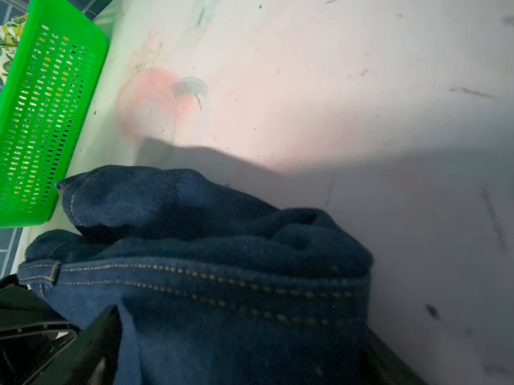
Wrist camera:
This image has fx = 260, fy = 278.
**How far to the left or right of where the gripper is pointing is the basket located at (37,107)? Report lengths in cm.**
left: 24.0 cm

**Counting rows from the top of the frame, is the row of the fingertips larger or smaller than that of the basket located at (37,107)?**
larger

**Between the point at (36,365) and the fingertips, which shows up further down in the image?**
the point at (36,365)

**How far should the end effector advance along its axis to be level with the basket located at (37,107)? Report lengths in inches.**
11.2 in

